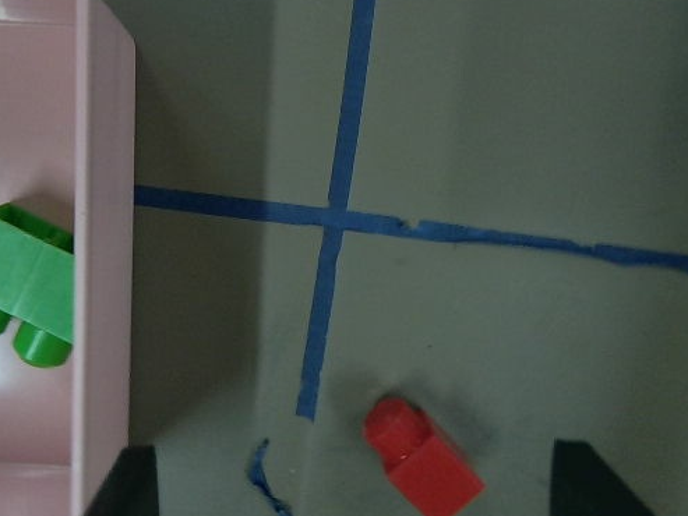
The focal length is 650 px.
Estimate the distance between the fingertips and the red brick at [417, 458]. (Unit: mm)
157 millimetres

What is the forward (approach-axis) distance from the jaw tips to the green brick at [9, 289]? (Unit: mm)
125 millimetres

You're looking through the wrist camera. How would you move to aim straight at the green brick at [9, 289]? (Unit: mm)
Left by 140 millimetres, up by 16 millimetres

